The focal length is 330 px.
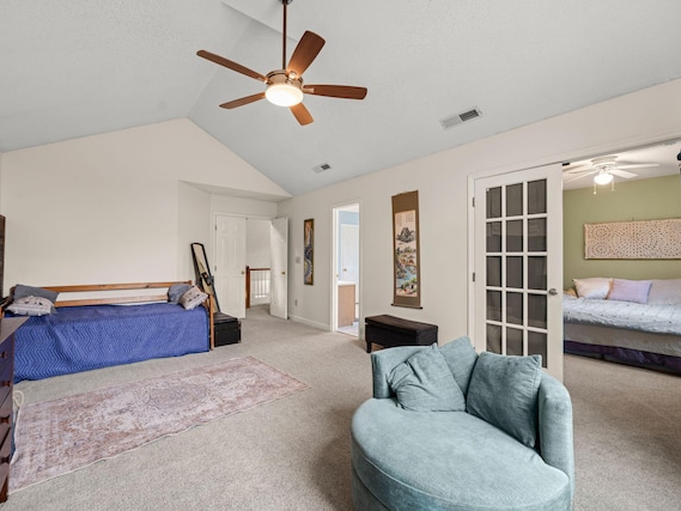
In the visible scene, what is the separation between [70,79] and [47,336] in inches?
98.6

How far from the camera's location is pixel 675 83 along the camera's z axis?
2.52m

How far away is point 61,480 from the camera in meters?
1.72

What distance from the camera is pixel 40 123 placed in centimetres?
362

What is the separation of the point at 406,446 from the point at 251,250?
7823 mm

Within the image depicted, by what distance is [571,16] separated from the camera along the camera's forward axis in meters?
2.27

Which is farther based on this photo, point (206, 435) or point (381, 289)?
point (381, 289)

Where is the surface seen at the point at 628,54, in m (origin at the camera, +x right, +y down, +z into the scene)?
(1.99, -1.40, 2.43)

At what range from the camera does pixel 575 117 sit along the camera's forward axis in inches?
117

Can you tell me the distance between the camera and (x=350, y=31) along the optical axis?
2735mm

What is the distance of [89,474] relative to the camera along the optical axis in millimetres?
1780

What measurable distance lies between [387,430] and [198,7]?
3294mm

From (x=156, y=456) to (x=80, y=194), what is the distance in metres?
4.09

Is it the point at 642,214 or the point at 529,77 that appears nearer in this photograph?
the point at 529,77

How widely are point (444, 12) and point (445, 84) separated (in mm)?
683

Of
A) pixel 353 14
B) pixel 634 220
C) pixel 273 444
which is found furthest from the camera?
pixel 634 220

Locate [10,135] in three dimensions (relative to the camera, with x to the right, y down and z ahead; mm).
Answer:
(-3825, -1384, 3665)

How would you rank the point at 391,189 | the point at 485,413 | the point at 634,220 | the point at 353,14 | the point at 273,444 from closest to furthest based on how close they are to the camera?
1. the point at 485,413
2. the point at 273,444
3. the point at 353,14
4. the point at 391,189
5. the point at 634,220

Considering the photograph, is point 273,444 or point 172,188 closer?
point 273,444

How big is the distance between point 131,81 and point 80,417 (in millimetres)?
3199

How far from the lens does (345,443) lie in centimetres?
217

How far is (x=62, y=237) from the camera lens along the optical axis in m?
4.35

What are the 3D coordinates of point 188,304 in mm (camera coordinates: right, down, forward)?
(-1992, 641, 4261)
